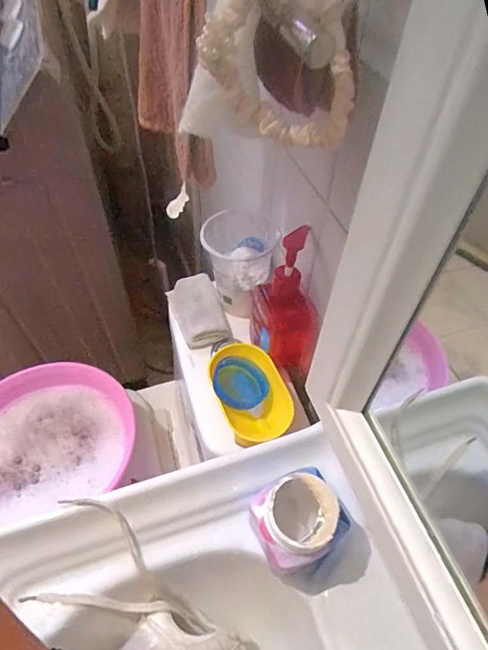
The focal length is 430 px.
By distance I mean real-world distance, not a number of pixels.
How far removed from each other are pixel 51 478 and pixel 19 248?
1.678 feet

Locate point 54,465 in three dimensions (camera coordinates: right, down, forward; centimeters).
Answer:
(-34.6, 25.7, 80.8)

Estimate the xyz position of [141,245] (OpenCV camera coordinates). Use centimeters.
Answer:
(-29.6, -23.0, 126.7)

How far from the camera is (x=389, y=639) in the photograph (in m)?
0.451

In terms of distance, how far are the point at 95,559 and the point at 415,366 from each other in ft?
2.351

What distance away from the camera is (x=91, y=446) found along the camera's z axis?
2.717 ft

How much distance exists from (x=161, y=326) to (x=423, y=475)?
1.038 m

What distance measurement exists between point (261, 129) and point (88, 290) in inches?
43.80

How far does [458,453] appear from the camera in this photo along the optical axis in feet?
1.969

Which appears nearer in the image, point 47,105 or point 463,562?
point 463,562

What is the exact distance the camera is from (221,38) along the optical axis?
0.580 ft

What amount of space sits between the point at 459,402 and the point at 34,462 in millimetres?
734

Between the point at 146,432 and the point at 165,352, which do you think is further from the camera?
the point at 165,352

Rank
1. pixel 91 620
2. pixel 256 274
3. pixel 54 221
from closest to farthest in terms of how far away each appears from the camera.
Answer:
1. pixel 91 620
2. pixel 256 274
3. pixel 54 221

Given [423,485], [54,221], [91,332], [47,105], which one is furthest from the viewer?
[91,332]

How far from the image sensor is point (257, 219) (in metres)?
0.727

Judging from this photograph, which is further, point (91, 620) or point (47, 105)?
point (47, 105)

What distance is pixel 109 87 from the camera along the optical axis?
0.961 meters

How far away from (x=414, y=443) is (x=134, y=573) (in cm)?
39.0

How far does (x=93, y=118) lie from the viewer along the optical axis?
1.046m

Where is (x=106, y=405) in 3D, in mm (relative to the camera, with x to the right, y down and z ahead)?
(-270, 159, 866)

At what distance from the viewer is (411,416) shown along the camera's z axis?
23.53 inches

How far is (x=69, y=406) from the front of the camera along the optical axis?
2.856 ft
